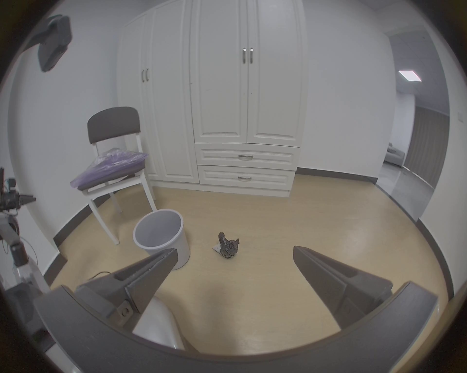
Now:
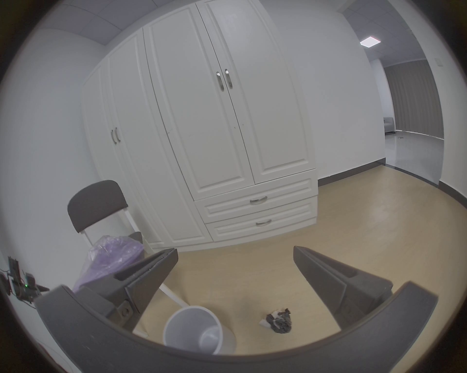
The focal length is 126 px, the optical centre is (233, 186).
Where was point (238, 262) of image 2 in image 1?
[214, 204]
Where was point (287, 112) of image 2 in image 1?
[289, 94]
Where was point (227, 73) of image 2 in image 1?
[251, 50]
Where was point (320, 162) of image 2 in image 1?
[314, 154]
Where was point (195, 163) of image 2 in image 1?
[205, 113]
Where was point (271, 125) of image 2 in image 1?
[273, 101]
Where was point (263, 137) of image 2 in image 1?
[264, 107]
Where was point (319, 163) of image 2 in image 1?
[312, 154]
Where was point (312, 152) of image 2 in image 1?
[301, 133]
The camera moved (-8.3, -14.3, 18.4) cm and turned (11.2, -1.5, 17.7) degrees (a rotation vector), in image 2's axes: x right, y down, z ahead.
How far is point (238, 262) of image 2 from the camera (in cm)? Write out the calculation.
Same point in image 1: (214, 204)
Lens distortion: too large to triangulate
Depth ~ 76.6 cm
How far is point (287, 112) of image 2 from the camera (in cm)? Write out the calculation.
Same point in image 1: (289, 94)
Lens distortion: too large to triangulate
Depth ~ 58.4 cm
